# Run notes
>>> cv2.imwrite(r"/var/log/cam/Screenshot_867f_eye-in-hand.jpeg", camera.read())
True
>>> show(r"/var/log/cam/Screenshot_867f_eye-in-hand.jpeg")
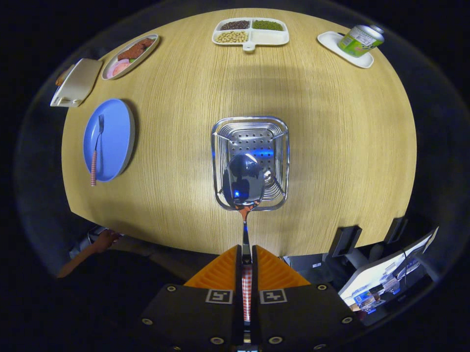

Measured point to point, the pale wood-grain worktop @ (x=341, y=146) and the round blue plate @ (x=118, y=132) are 0.436 meters apart.
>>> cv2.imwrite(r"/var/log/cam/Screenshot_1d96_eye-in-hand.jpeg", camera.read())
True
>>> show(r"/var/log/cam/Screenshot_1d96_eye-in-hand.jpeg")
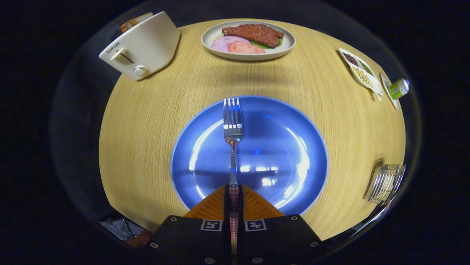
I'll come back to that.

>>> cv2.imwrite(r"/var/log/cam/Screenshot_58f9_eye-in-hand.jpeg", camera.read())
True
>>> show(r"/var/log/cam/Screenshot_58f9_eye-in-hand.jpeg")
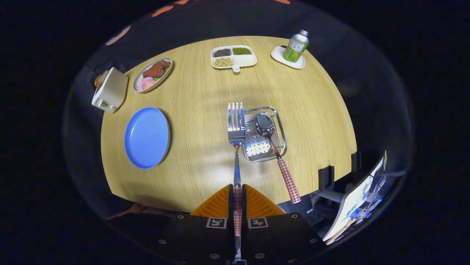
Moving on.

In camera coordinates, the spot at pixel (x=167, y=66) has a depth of 0.333 meters.
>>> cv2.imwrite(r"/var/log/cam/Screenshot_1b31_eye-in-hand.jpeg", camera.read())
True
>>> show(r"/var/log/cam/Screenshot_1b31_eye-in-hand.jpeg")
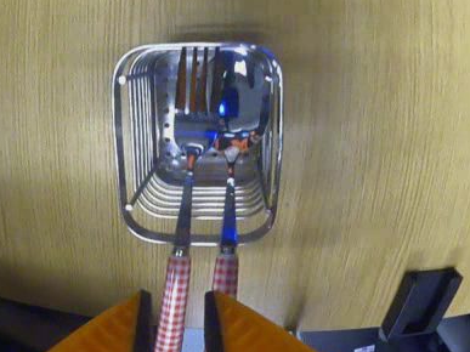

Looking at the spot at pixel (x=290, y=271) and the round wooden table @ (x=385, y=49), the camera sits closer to the round wooden table @ (x=385, y=49).
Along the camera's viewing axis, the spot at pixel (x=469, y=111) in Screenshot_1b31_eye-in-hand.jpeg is 0.261 meters out.
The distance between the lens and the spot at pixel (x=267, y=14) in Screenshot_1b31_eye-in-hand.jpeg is 0.242 meters.
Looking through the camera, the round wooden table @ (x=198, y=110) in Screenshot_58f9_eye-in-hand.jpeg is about 0.314 meters away.
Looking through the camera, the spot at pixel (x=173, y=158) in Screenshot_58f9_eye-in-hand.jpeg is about 0.299 meters away.
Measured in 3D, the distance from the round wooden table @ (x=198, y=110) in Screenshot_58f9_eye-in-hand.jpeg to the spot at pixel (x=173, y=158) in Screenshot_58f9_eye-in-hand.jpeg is 0.168 meters.
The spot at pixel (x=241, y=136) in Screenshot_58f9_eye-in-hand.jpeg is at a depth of 0.163 meters.
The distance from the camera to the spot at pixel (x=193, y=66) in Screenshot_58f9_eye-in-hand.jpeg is 0.344 meters.
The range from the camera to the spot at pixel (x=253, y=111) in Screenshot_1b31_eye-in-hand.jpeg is 0.245 meters.
